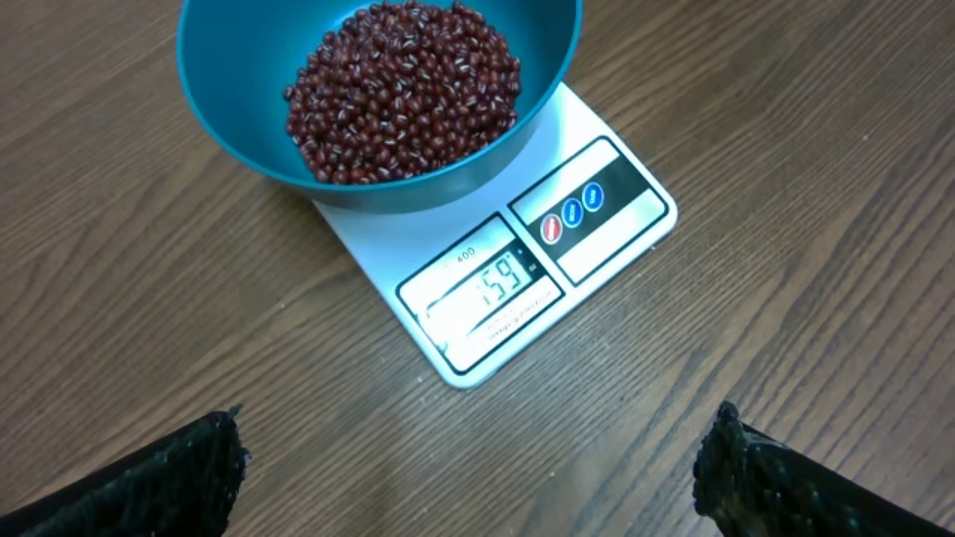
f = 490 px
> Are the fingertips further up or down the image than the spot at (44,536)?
up
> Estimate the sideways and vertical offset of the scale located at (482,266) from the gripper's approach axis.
right by 2 mm, down by 35 mm
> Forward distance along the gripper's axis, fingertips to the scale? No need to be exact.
around 152 mm
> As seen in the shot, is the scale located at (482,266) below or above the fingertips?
above
